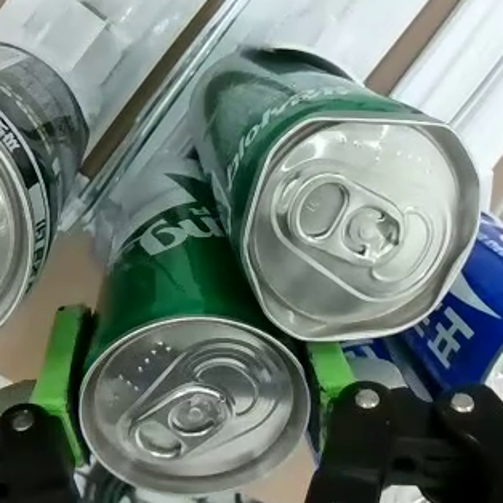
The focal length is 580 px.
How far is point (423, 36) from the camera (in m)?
0.24
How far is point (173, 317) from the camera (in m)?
0.11
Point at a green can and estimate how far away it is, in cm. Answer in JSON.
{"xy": [345, 191], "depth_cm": 10.9}
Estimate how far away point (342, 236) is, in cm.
11.0
